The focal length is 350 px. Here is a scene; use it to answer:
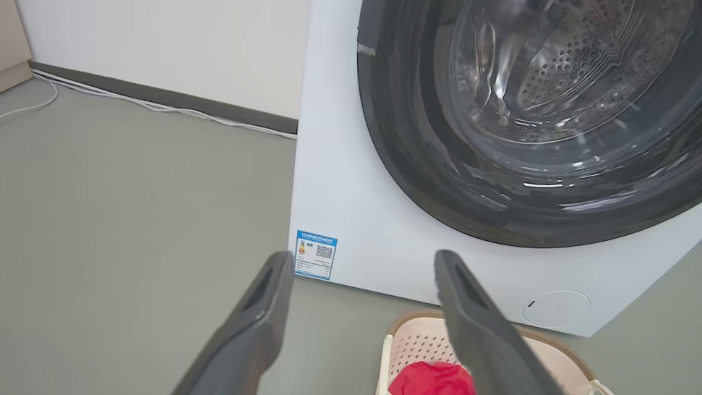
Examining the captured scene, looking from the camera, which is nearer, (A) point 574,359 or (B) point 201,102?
(A) point 574,359

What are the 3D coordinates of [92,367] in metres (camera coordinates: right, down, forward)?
(-0.387, 0.254, 0.517)

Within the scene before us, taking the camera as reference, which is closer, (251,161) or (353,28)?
(353,28)

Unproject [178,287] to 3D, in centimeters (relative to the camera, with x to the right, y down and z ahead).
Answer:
(-31.9, 16.8, 66.2)

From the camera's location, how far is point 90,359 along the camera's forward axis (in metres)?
0.53

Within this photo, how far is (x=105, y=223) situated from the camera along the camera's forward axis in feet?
2.51

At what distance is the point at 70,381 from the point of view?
0.50m

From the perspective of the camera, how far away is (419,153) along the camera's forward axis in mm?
466

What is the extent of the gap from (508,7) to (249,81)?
0.98 m

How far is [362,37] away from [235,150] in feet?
2.56

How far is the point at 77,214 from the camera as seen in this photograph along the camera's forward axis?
770mm

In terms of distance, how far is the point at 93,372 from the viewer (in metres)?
0.51

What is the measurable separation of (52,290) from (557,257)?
0.86m

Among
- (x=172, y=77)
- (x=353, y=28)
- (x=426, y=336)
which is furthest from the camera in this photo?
(x=172, y=77)

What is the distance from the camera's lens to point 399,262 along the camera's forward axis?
2.030 ft

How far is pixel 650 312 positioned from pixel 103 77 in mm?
1814

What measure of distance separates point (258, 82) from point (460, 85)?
0.92 m

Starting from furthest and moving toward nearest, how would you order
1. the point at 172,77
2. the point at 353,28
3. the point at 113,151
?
the point at 172,77, the point at 113,151, the point at 353,28

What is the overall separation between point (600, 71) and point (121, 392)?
774 millimetres

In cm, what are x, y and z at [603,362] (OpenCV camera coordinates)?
(52.1, 33.7, 66.0)

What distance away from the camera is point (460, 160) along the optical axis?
1.560 feet

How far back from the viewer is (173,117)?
1184mm

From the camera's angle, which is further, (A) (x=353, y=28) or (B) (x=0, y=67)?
(B) (x=0, y=67)
